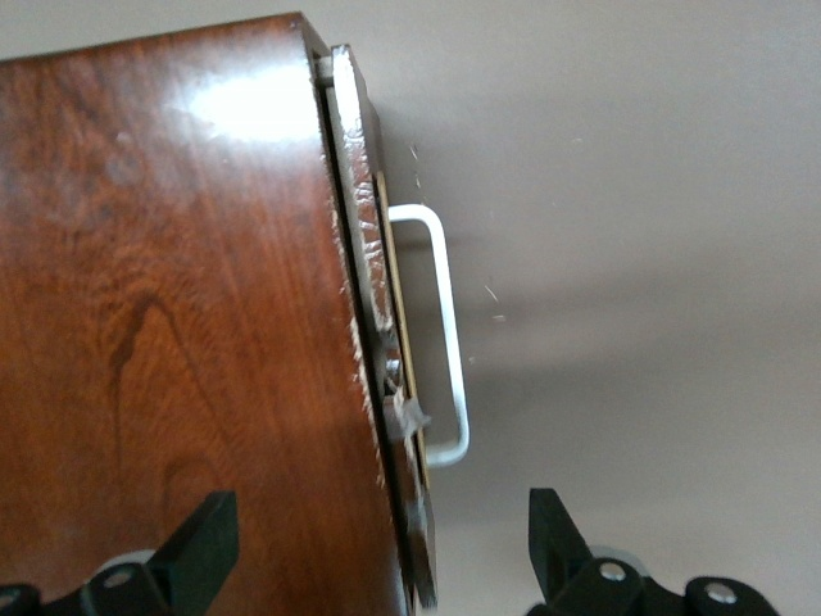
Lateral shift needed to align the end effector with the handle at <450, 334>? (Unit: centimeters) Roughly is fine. right 4 centimeters
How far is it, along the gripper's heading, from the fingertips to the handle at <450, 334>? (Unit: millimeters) 303 millimeters
